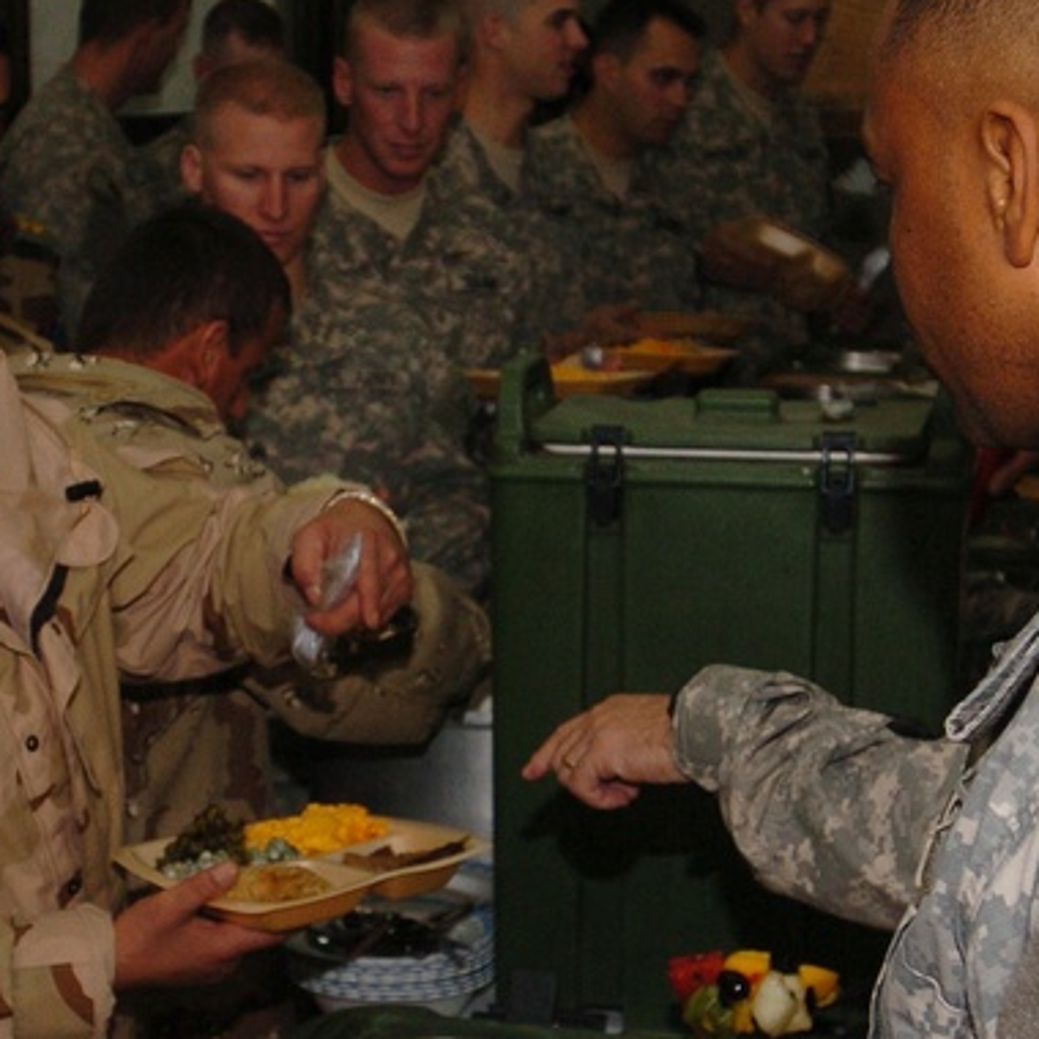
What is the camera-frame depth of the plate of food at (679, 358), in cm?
441.4
